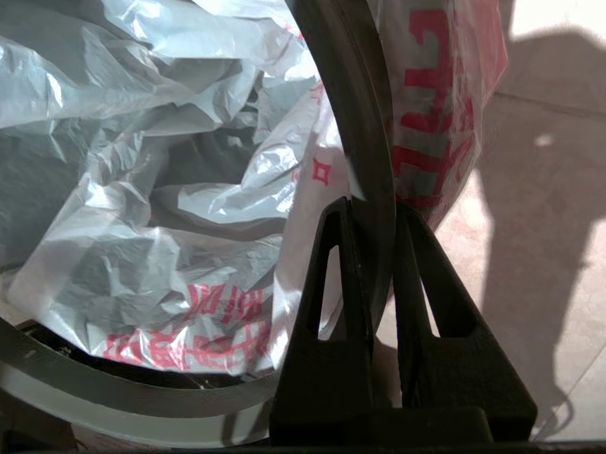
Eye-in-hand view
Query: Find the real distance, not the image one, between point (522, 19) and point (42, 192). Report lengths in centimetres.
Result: Approximately 34.8 cm.
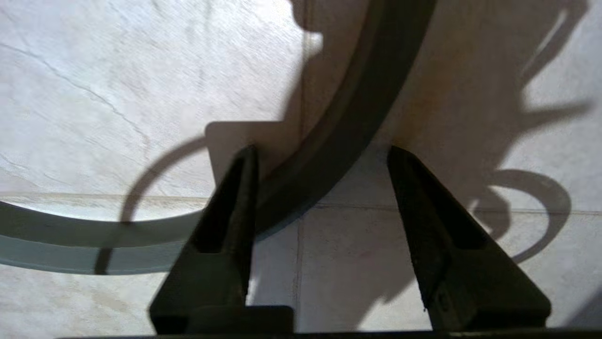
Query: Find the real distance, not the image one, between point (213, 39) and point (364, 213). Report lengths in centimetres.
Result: Approximately 9.9 cm.
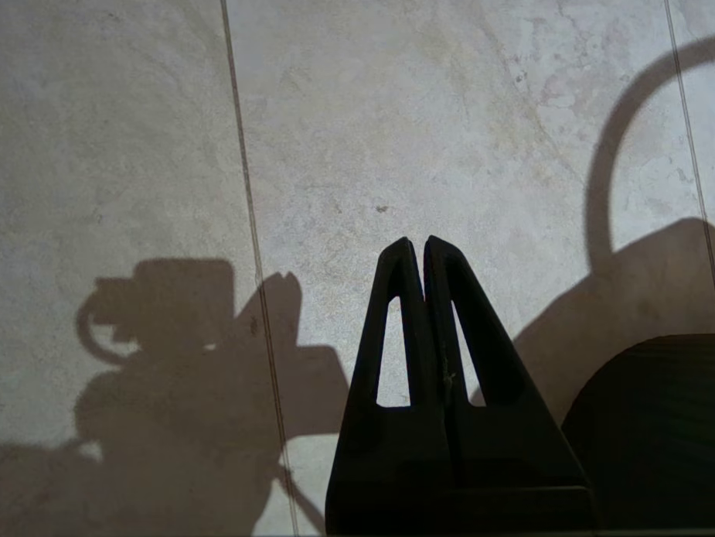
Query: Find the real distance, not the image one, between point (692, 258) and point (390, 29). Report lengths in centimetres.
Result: Approximately 24.8 cm.
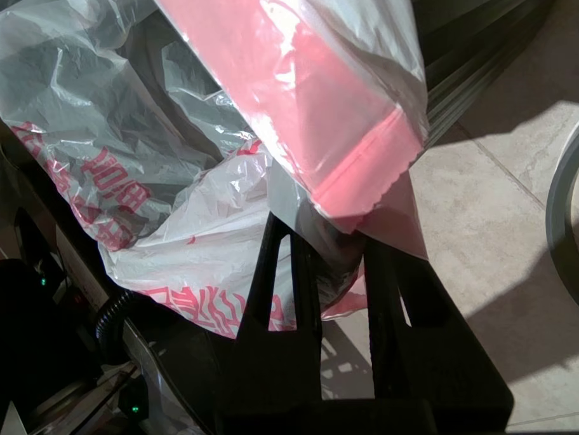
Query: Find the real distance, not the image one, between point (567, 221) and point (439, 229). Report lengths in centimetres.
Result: Approximately 11.3 cm.
